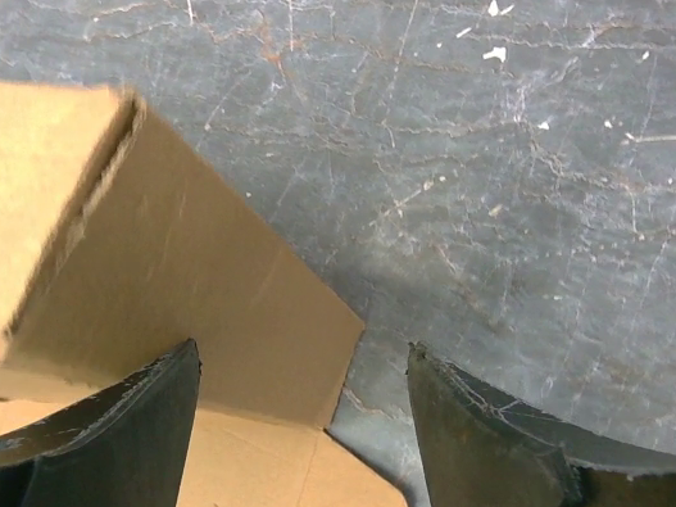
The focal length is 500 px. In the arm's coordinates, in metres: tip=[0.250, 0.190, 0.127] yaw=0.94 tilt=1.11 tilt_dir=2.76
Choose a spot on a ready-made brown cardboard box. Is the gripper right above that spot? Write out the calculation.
Ready-made brown cardboard box: pixel (85, 244)
Spot straight below the gripper: (403, 363)
Gap right in the image ~ -0.020 m
Gap up in the image ~ 0.020 m
Image right, in the arm's axes = (cos(yaw), sin(yaw)) = (cos(0.94), sin(0.94)) = (0.590, 0.808)
Image up, in the arm's axes = (-sin(yaw), cos(yaw)) = (-0.808, 0.590)
Move = gap right * image right + gap up * image up = -0.020 * (0.590, 0.808) + 0.020 * (-0.808, 0.590) = (-0.028, -0.004) m
New position = tip + move = (0.250, 0.190) + (-0.028, -0.004) = (0.222, 0.186) m
Distance to move = sqrt((-0.028)**2 + (-0.004)**2) = 0.028 m
Lined up (within 0.02 m)? 0.028 >= 0.02, so no
